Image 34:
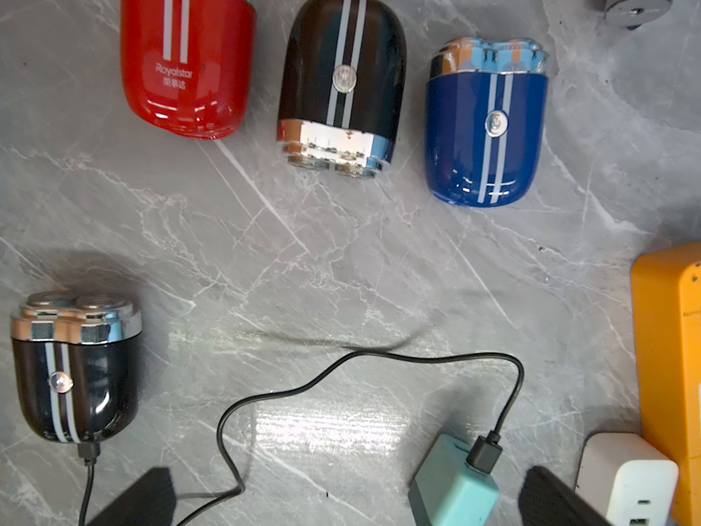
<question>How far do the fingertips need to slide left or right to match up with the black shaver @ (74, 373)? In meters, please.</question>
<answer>left 0.131 metres</answer>
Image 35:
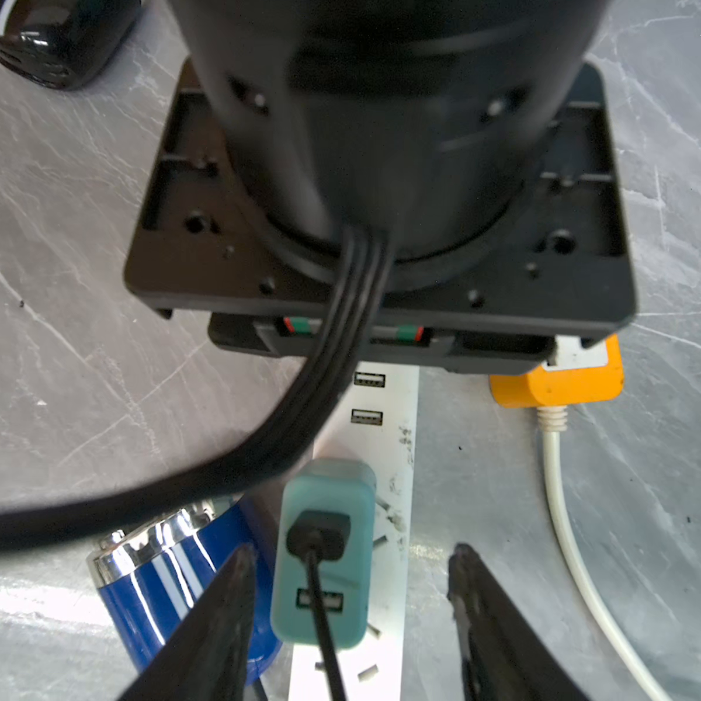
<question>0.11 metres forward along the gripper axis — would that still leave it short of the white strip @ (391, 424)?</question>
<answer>no</answer>
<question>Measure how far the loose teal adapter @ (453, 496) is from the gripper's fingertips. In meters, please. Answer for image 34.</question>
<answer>0.120 metres</answer>
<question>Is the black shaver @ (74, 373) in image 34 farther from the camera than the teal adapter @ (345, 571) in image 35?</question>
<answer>yes</answer>
